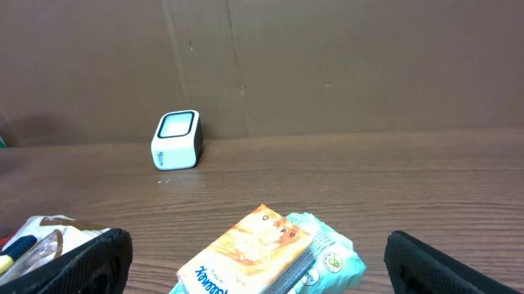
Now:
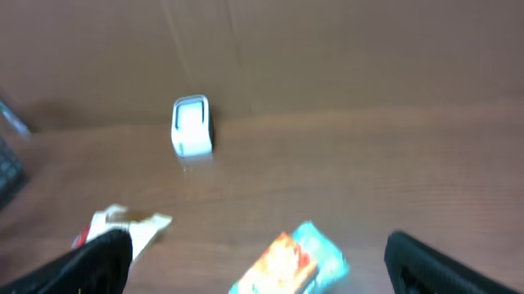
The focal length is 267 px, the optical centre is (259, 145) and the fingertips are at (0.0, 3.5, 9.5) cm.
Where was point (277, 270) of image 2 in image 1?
[246, 250]
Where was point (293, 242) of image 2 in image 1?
[276, 215]
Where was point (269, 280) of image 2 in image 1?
[232, 263]
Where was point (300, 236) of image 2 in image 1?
[290, 219]
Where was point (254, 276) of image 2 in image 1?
[208, 257]
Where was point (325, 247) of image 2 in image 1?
[327, 231]
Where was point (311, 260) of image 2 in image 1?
[302, 235]
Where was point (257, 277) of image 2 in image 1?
[213, 259]
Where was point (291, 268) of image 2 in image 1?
[269, 246]
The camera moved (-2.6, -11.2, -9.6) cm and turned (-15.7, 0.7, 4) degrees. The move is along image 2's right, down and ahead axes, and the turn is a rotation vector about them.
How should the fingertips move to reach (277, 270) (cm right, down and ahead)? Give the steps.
Same point in image 1: (246, 250)
Lens distortion: small
Without the rotation = (246, 250) rotated by (15.7, -0.7, -4) degrees = (248, 173)
Parallax in y = 173 − 270 = -97 px
Pixels from centre = 173 − 145 = 28 px
Depth = (focal length × move down − pixels from centre × move ahead) ÷ parallax = (267 × (-11.2) − 28 × (-9.6)) ÷ (-97) = (-2990.4 − (-268.8)) ÷ (-97) = -2721.6 ÷ (-97) = 28.1 cm
Right of the camera = (x − centre x) × depth ÷ focal length = (277 − 259) × 28.1 ÷ 267 = 1.9 cm
Down from the camera = (y − centre y) × depth ÷ focal length = (270 − 145) × 28.1 ÷ 267 = 13.2 cm
Offset = (right, down, depth) − fingertips = (1.9, 13.2, 28.1) − (0.0, 3.5, 9.5) = (1.9, 9.7, 18.6) cm
Between the fingers? no
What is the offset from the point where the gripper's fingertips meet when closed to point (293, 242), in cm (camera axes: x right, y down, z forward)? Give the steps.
Same point in image 1: (276, 215)
Lens distortion: small
Without the rotation = (276, 215) rotated by (15.7, -0.7, -4) degrees = (274, 139)
Parallax in y = 139 − 242 = -103 px
Pixels from centre = 139 − 145 = -6 px
Depth = (focal length × move down − pixels from centre × move ahead) ÷ parallax = (267 × (-11.2) − (-6) × (-9.6)) ÷ (-103) = (-2990.4 − 57.6) ÷ (-103) = -3048 ÷ (-103) = 29.6 cm
Right of the camera = (x − centre x) × depth ÷ focal length = (293 − 259) × 29.6 ÷ 267 = 3.8 cm
Down from the camera = (y − centre y) × depth ÷ focal length = (242 − 145) × 29.6 ÷ 267 = 10.8 cm
Offset = (right, down, depth) − fingertips = (3.8, 10.8, 29.6) − (0.0, 3.5, 9.5) = (3.8, 7.3, 20.1) cm
Between the fingers? no
